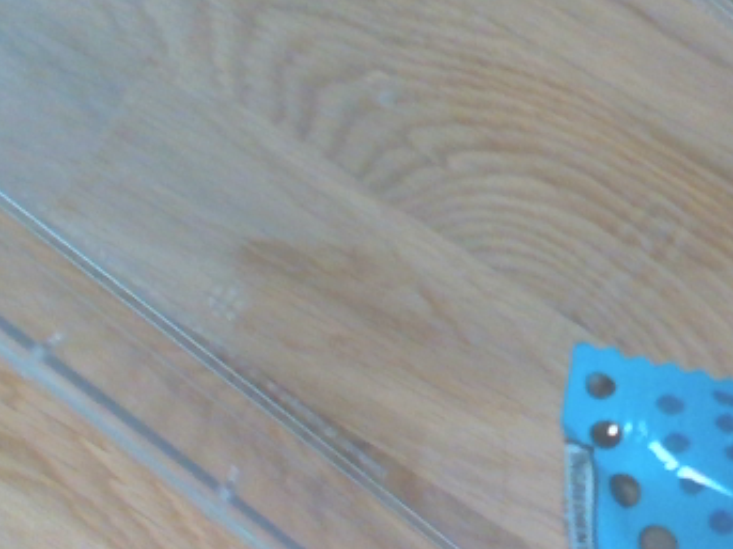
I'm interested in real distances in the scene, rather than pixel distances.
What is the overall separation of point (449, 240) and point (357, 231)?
0.075ft

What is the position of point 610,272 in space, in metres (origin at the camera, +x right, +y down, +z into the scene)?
(0.061, 0.000, 0.324)

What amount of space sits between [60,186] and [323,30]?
7.3 centimetres

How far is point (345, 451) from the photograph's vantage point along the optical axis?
315mm

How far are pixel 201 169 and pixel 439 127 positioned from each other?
2.32 inches

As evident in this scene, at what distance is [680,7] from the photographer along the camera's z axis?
12.86 inches

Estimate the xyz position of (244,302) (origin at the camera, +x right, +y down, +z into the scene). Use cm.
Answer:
(-2.9, 0.7, 31.3)

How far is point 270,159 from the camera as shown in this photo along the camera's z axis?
0.31 m

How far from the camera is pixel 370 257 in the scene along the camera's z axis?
31.6 cm

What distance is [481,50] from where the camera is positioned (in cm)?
32.0

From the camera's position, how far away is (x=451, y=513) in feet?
1.04

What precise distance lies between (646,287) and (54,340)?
144 millimetres

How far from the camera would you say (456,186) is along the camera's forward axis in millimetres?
319

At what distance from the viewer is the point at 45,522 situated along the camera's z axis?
1.005 ft

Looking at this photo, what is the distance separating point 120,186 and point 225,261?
0.03 meters

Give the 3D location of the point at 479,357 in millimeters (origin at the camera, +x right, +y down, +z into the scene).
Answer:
(28, 20, 319)

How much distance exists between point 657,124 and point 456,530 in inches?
4.44

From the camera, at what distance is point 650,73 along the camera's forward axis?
0.33 m
